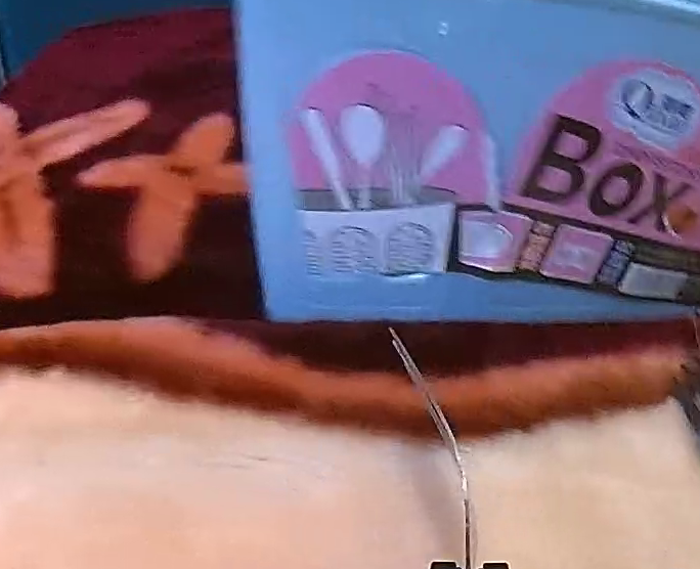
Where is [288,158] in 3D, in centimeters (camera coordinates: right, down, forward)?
(-1.7, -3.4, 16.8)

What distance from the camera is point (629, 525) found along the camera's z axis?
142 millimetres

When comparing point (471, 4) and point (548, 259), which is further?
point (548, 259)

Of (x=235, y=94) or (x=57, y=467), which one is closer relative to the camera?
(x=57, y=467)

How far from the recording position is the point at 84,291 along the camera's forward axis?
220 mm

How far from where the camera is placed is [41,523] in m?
0.145

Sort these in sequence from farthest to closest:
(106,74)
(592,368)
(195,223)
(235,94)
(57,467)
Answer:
(106,74) > (235,94) > (195,223) > (592,368) > (57,467)

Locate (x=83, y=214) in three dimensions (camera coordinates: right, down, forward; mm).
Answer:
(-111, -33, 247)

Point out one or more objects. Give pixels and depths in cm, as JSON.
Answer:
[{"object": "fork", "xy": [467, 504], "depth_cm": 14.9}, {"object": "blue utensil box", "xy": [489, 147], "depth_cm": 16.1}, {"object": "blanket", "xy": [80, 536], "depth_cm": 14.3}]

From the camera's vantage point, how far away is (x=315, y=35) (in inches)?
5.69

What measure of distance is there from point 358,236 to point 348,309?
2.8cm

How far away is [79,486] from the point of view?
15.3 cm

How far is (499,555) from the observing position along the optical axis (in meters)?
0.138

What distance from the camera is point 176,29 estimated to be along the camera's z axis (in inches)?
16.15

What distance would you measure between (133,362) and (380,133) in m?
0.098

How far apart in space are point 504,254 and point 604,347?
0.152 feet

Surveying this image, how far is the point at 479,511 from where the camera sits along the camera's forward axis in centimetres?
14.7

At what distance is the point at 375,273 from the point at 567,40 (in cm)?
8.8
